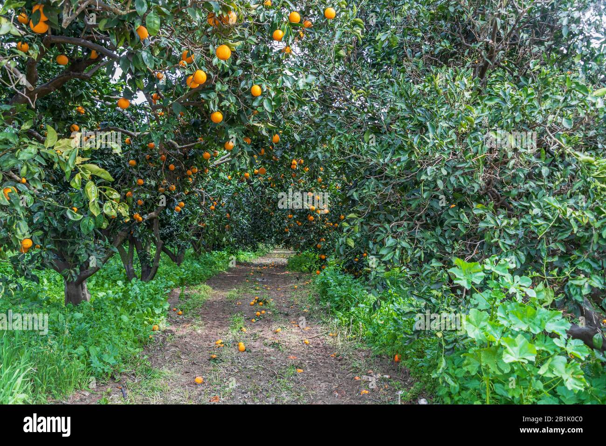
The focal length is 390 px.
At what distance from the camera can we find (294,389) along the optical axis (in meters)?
3.35

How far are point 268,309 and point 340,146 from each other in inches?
136

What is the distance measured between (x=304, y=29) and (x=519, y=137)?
5.95ft

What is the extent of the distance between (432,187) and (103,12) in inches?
93.7

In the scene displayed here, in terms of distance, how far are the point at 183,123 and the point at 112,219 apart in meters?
2.01

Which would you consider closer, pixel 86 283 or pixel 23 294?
pixel 23 294

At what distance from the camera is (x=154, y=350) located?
13.4 ft

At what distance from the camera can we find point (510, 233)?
236 cm

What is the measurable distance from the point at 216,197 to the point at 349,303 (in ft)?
11.2

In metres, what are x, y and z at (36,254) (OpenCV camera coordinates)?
(-2.42, 0.29, 3.55)

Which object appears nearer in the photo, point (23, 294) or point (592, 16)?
point (592, 16)

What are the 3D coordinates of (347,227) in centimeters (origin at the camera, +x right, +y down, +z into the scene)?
(34, 4, 296)

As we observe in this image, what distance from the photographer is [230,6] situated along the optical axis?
2.15 m

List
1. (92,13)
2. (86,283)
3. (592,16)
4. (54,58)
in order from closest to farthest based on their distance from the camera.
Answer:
1. (92,13)
2. (592,16)
3. (54,58)
4. (86,283)

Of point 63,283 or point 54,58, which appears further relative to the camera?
point 63,283

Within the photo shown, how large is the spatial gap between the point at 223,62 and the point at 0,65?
1.16 meters

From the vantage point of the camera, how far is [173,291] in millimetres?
7297

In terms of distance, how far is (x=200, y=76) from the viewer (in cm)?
246

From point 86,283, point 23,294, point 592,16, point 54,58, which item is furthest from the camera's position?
point 86,283

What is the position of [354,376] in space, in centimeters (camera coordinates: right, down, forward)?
(46, 139, 353)

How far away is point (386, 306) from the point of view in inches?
182

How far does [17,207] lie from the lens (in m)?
2.03
